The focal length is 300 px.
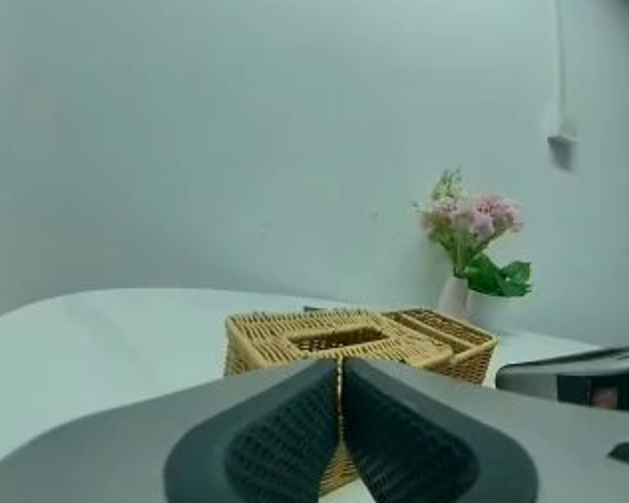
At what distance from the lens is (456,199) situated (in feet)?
1.74

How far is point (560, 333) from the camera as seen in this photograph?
82.9cm

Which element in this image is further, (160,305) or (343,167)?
(343,167)

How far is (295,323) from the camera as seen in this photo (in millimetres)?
295

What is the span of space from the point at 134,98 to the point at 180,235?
370mm

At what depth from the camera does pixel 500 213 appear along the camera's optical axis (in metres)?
0.49

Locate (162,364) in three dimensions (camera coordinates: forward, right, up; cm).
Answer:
(33.9, -18.1, -13.8)

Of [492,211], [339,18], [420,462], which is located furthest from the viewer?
[339,18]

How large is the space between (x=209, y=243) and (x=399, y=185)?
0.48 metres

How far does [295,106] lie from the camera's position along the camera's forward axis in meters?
0.67

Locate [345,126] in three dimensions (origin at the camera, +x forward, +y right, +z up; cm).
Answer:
(68.7, 7.3, 30.5)

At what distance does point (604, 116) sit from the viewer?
74.2 centimetres

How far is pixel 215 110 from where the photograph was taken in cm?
66.2

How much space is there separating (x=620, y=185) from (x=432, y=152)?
827 millimetres

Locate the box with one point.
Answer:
[353, 344]

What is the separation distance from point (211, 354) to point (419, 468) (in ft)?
1.20

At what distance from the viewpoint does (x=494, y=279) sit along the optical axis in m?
0.62

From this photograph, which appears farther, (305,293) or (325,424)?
(305,293)
